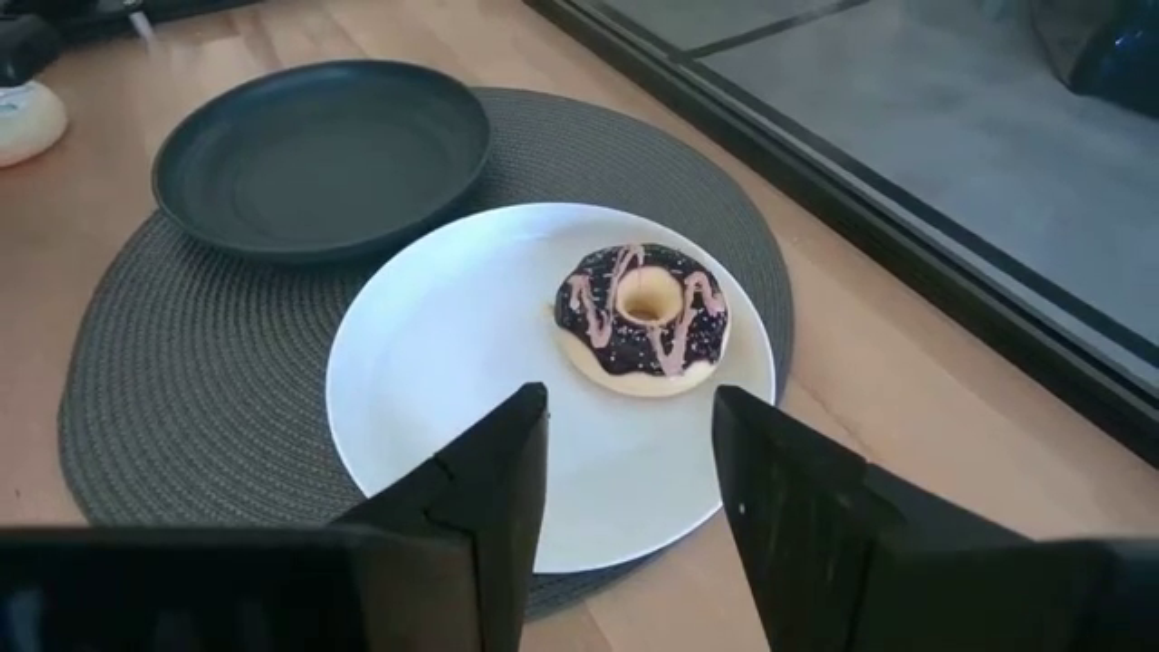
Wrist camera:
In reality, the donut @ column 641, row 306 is 7.6 cm wide.
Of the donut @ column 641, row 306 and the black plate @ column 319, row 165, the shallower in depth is the donut.
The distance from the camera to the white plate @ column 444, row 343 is 27.8 cm.
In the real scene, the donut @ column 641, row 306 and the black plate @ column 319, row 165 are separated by 22.7 cm, point to point.
